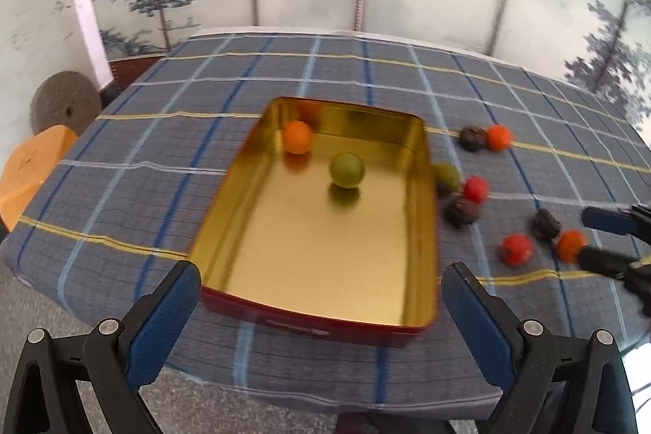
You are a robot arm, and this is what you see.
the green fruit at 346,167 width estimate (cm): 3.4
